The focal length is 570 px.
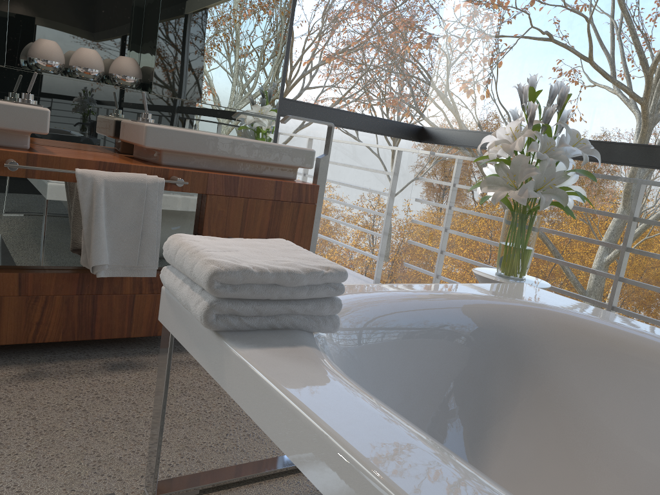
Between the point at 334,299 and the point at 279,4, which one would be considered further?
the point at 279,4

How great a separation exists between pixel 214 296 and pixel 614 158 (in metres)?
2.01

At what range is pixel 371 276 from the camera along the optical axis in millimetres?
56215

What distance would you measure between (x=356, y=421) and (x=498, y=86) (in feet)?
16.6

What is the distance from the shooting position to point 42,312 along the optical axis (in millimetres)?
1973

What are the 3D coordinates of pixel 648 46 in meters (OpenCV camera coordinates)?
(7.96, -4.90, 14.31)

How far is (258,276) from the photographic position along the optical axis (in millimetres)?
1062

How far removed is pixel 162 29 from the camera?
2411 mm

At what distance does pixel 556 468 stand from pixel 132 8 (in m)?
2.44

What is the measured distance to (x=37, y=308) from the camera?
6.43 ft

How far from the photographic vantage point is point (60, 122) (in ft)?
7.52

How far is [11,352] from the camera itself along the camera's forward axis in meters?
2.00

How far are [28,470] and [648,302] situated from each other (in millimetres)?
49373

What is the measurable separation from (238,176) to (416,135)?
57.2 inches

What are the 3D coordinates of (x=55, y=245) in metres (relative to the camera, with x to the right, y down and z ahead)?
(-0.96, 0.01, 1.99)

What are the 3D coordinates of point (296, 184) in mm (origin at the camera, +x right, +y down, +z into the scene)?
(-143, -242, 2420)

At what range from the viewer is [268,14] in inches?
105

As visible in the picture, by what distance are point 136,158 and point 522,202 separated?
1.53 meters

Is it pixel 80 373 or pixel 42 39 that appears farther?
pixel 42 39

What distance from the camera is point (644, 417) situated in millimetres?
1471

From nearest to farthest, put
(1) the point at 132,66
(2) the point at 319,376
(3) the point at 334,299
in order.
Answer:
(2) the point at 319,376, (3) the point at 334,299, (1) the point at 132,66

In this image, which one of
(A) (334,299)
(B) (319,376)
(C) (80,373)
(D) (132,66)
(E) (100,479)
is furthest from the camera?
(D) (132,66)

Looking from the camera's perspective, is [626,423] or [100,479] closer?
[100,479]
